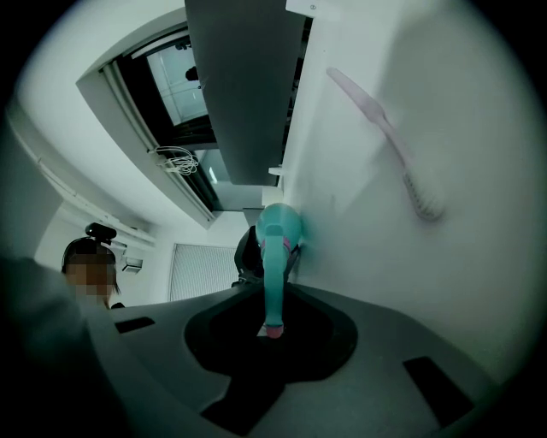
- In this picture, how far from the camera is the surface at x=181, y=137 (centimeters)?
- 76 centimeters
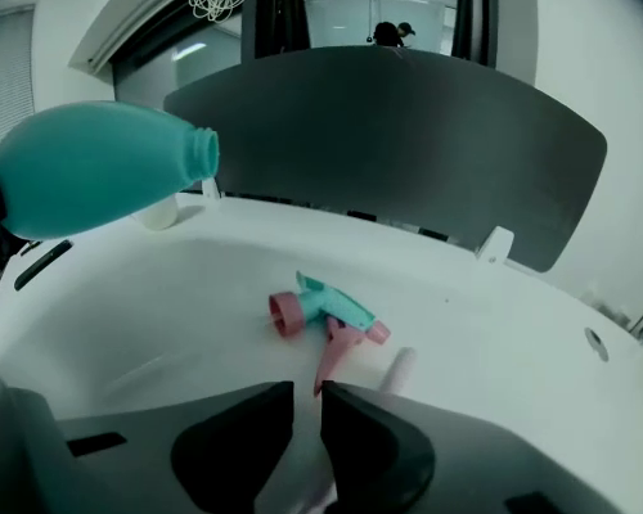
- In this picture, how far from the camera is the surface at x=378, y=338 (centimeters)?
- 13 centimeters
